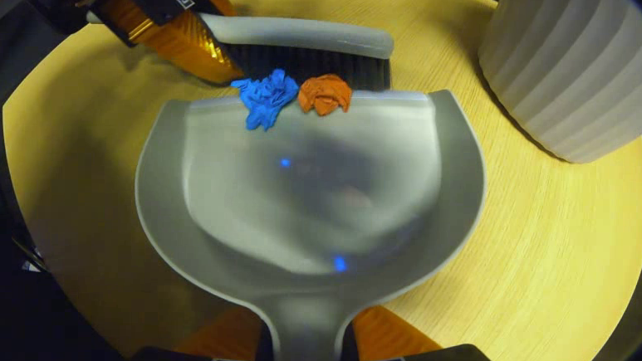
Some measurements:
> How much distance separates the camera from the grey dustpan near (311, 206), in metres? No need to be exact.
Looks like 0.16 metres.
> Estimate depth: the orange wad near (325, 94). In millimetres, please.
Somewhere near 170 millimetres.
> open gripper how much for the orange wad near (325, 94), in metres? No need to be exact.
Looks like 0.04 metres.
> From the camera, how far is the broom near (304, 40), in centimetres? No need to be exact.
The camera is 15 centimetres from the broom near (304, 40).
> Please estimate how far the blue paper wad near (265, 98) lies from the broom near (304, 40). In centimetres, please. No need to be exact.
I'd say 5 centimetres.
